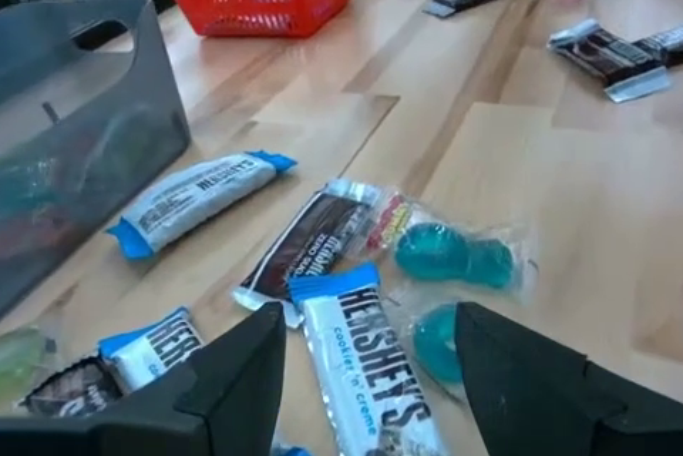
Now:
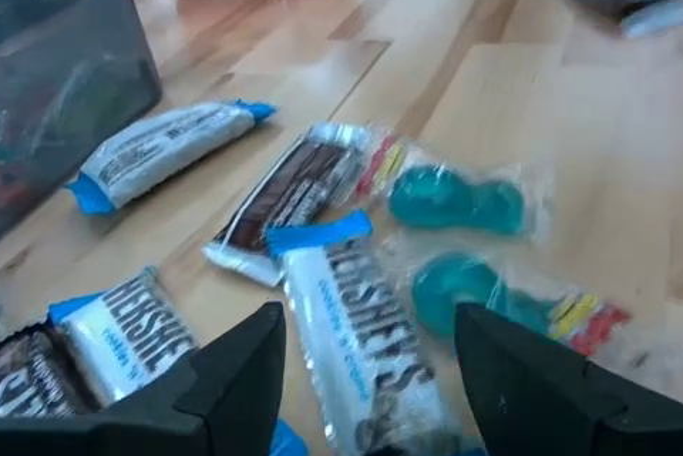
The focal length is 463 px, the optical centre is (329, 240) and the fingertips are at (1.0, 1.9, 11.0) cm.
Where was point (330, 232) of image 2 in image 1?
[344, 282]
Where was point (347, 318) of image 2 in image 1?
[359, 361]
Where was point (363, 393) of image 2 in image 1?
[371, 427]
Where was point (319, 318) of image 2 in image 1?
[334, 360]
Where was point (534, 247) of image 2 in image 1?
[520, 302]
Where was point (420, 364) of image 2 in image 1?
[419, 403]
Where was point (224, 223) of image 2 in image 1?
[250, 269]
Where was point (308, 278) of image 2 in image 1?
[324, 324]
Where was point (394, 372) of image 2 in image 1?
[398, 409]
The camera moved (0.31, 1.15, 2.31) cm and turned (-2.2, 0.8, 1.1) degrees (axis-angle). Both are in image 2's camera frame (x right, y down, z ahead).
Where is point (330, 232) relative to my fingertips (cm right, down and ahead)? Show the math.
Same point in image 1: (344, 282)
Lens distortion: small
Without the rotation = (344, 282) rotated by (2.2, -0.8, -1.1) degrees = (338, 264)
Shift in y = 264 − 232 = 32 px
Pixels from centre = 264 − 240 = 24 px
Depth = (focal length × move down − pixels from centre × move ahead) / shift = (463 × 1.15 − 24 × 2.31) / 32 = (532.45 − 55.44) / 32 = 477.01 / 32 = 14.9 cm
Right of the camera = (x − centre x) × depth / focal length = (330 − 329) × 14.9 / 463 = 0.0 cm
Down from the camera = (y − centre y) × depth / focal length = (232 − 240) × 14.9 / 463 = -0.3 cm
From the fingertips = (right, down, depth) − fingertips = (0.0, -0.3, 14.9) − (1.0, 1.9, 11.0) = (-1.0, -2.2, 3.9) cm
Is that point where the fingertips would close? no
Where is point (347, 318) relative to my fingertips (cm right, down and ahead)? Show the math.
Same point in image 1: (359, 361)
Lens distortion: small
Without the rotation = (359, 361) rotated by (2.2, -0.8, -1.1) degrees = (354, 342)
Shift in y = 342 − 318 = 24 px
Pixels from centre = 342 − 240 = 102 px
Depth = (focal length × move down − pixels from centre × move ahead) / shift = (463 × 1.15 − 102 × 2.31) / 24 = (532.45 − 235.62) / 24 = 296.83 / 24 = 12.4 cm
Right of the camera = (x − centre x) × depth / focal length = (347 − 329) × 12.4 / 463 = 0.5 cm
Down from the camera = (y − centre y) × depth / focal length = (318 − 240) × 12.4 / 463 = 2.1 cm
From the fingertips = (right, down, depth) − fingertips = (0.5, 2.1, 12.4) − (1.0, 1.9, 11.0) = (-0.5, 0.2, 1.4) cm
Is that point where the fingertips would close? maybe
